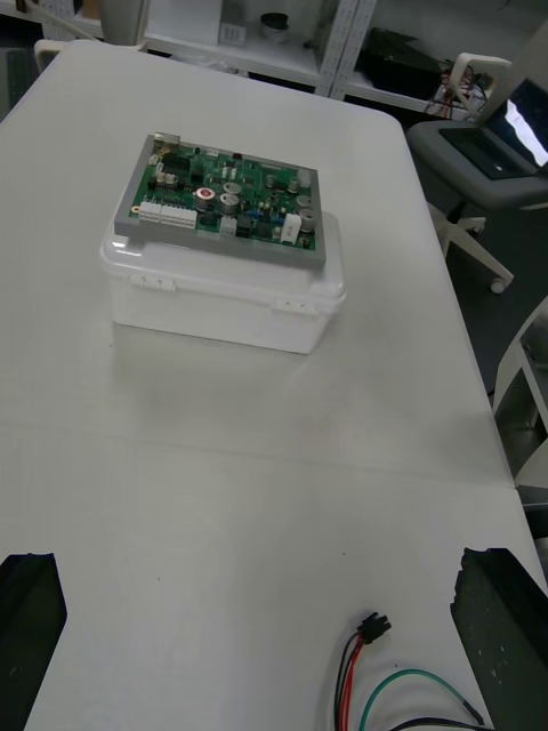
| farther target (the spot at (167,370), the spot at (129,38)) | the spot at (129,38) |
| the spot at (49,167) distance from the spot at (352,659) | 71 centimeters |
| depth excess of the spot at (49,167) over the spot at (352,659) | 30 centimeters |
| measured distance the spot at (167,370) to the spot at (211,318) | 7 centimeters |
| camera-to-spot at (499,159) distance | 155 centimeters |
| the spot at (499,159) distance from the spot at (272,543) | 165 centimeters |
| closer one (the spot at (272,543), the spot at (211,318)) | the spot at (272,543) |
